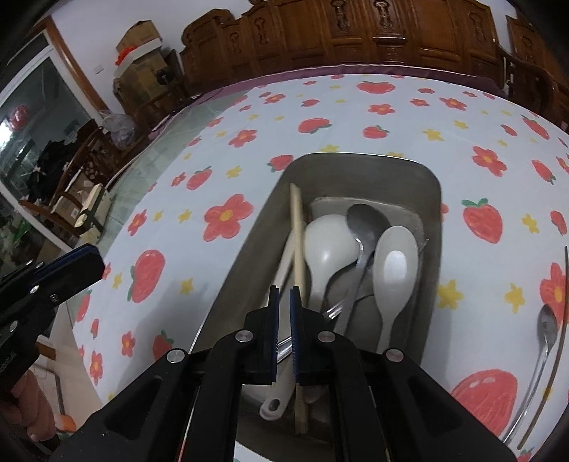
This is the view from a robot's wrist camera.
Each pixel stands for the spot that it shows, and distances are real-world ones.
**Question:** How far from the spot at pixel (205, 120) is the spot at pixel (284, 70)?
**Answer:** Around 0.875 m, point to point.

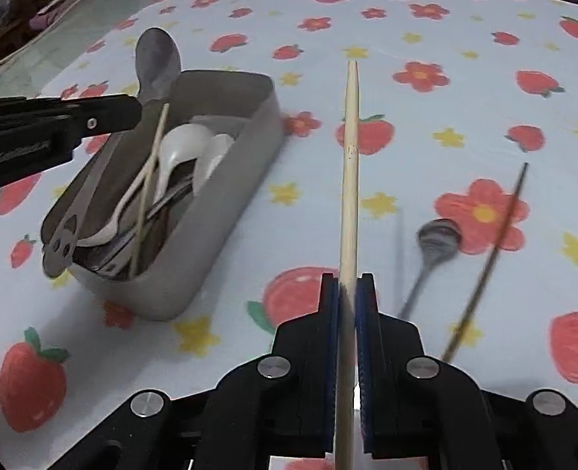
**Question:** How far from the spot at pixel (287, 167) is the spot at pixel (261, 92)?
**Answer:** Around 0.074 m, point to point.

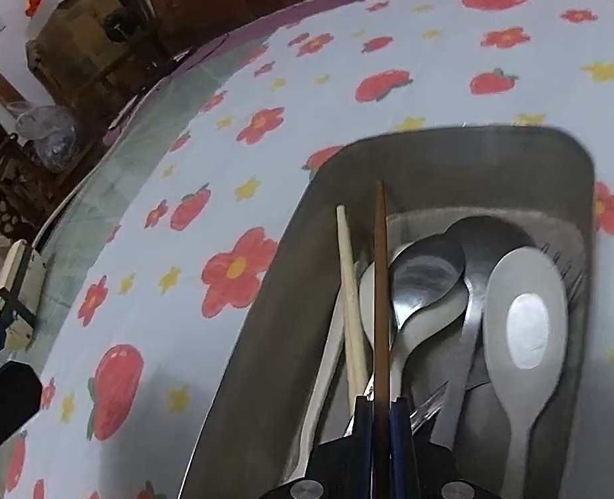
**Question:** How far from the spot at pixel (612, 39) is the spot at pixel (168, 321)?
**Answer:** Around 0.417 m, point to point.

